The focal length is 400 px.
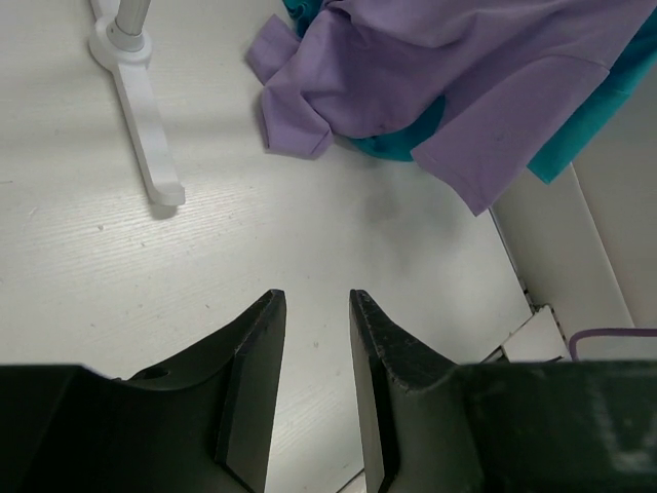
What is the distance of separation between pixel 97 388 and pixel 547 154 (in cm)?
59.2

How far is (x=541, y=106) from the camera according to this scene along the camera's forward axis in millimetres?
426

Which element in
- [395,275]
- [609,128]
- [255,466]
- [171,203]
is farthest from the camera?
[609,128]

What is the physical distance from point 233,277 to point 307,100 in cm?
25.9

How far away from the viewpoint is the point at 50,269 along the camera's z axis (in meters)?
0.359

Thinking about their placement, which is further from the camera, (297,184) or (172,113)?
(297,184)

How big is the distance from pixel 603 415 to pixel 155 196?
438 millimetres

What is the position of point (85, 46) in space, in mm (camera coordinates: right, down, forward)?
(-262, -219, 424)

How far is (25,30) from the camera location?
39.5 centimetres

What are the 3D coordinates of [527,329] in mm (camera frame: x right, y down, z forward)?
(362, 142, 739)

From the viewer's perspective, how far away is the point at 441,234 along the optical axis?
67.9cm

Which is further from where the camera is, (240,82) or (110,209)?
(240,82)

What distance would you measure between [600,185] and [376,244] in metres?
0.421

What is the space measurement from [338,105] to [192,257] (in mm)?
295

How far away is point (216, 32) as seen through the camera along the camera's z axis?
52.2cm

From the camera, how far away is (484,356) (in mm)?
664

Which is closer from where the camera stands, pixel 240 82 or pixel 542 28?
pixel 542 28

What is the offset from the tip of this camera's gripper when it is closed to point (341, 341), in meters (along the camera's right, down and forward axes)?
(0.018, 0.098, 0.364)

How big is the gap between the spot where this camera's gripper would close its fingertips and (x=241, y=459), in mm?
73

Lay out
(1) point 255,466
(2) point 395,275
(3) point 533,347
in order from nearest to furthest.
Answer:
(1) point 255,466 → (2) point 395,275 → (3) point 533,347

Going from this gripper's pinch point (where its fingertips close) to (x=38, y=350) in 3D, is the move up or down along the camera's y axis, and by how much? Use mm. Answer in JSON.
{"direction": "down", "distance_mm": 68}

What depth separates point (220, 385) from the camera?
0.225 feet

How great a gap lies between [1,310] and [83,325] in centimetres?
6.1

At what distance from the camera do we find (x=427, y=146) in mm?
489

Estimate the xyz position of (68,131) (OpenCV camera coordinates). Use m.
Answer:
(-0.261, -0.119, 0.394)

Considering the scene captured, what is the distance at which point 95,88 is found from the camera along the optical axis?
419 mm

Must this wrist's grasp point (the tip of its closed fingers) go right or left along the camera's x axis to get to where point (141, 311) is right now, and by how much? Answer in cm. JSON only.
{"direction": "left", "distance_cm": 18.1}
